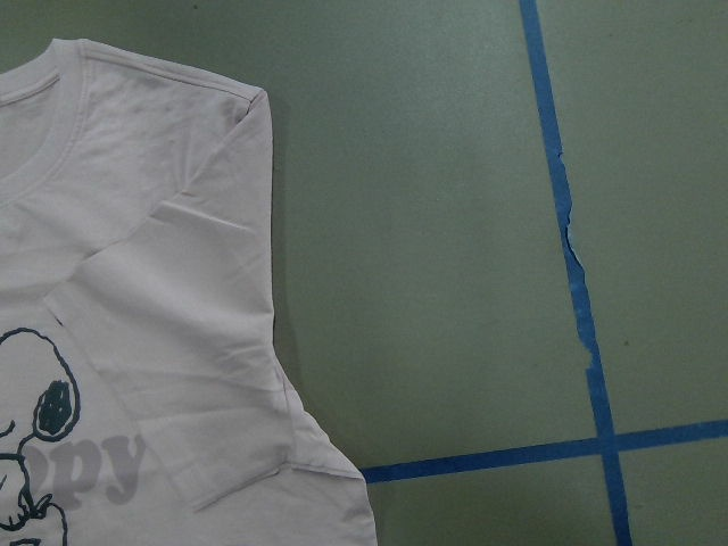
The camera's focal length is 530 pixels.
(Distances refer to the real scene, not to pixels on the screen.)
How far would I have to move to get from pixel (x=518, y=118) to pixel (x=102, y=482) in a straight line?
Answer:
0.354 m
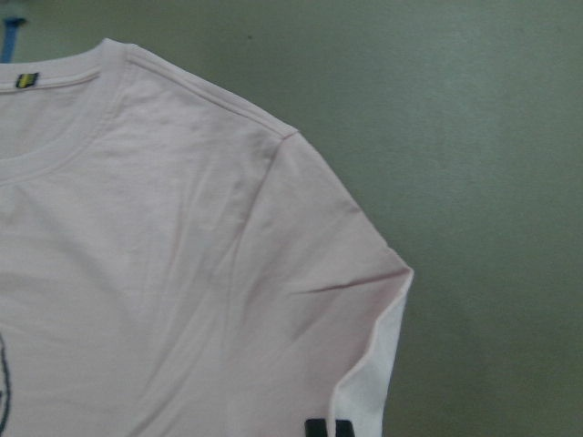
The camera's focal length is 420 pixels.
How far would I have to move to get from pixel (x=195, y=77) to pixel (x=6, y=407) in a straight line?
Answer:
0.230 m
